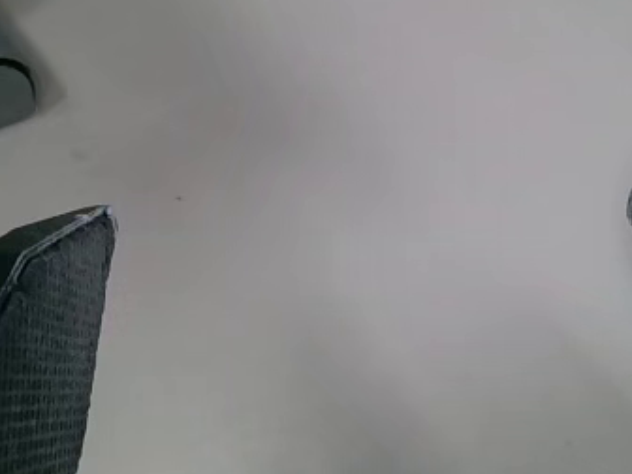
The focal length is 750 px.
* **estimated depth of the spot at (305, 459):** 8.7 in.
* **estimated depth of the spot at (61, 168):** 11.5 in.
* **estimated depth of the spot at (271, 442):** 8.8 in.
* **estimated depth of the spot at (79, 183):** 11.3 in.
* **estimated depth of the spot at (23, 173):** 11.3 in.
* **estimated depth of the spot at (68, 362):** 3.2 in.
